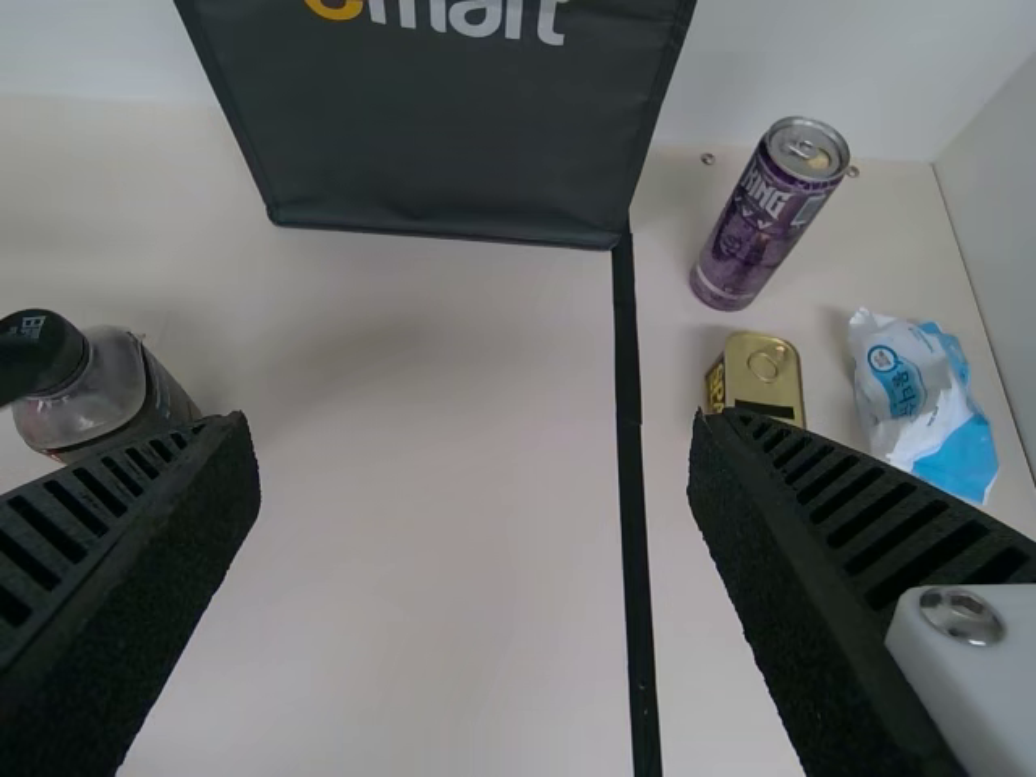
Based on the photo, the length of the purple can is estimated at 6.1 inches.
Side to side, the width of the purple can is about 2.1 inches.
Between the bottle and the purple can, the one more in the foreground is the bottle.
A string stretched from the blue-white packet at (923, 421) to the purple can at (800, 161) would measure 7.5 inches.
